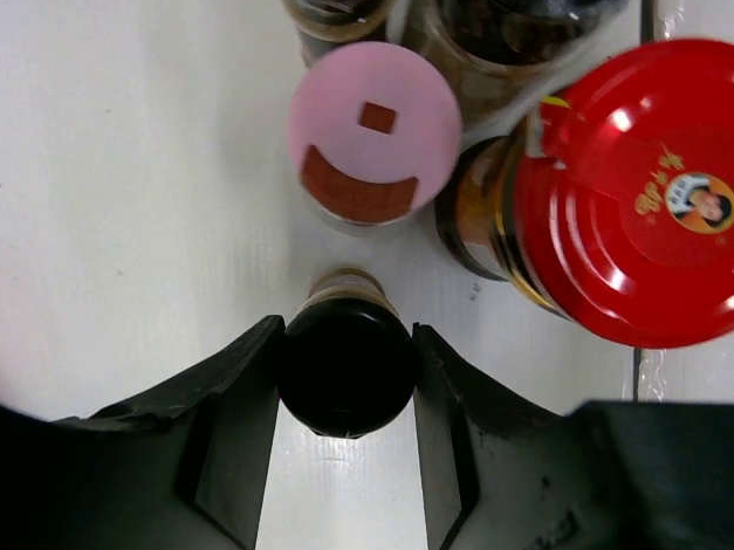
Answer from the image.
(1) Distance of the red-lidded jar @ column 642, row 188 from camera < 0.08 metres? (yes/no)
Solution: no
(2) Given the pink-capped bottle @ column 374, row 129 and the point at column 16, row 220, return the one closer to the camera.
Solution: the pink-capped bottle @ column 374, row 129
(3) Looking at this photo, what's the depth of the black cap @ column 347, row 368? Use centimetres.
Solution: around 13.0 centimetres
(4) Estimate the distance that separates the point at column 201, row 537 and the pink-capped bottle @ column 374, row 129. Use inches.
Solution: around 3.9 inches
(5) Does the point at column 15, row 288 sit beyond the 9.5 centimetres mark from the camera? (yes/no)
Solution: yes
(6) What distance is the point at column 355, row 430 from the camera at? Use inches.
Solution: around 5.2 inches
